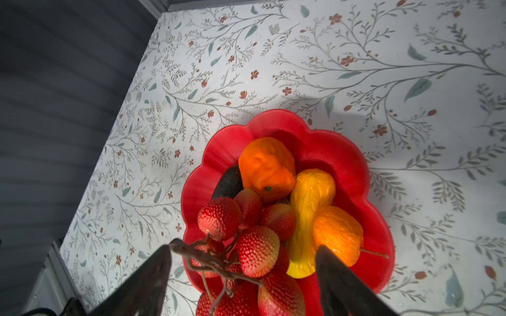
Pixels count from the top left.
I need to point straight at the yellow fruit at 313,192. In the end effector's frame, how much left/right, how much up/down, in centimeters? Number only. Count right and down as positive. [7.9, 3.7]
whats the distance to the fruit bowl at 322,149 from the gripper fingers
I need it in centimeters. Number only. 16.0
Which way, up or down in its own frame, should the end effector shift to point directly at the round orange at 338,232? down
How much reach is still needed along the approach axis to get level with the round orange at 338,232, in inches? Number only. 2.1
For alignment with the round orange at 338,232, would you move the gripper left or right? right
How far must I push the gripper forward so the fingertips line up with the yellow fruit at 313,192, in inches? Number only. 3.7
